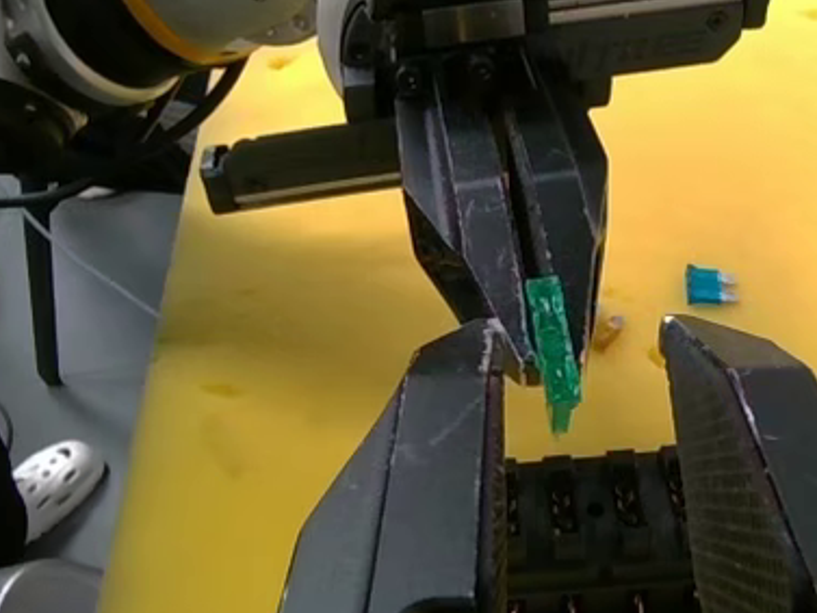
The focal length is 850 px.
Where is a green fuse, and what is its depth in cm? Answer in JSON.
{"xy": [560, 369], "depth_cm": 9.8}
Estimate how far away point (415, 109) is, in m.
0.150
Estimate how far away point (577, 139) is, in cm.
13.7
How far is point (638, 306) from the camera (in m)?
0.319
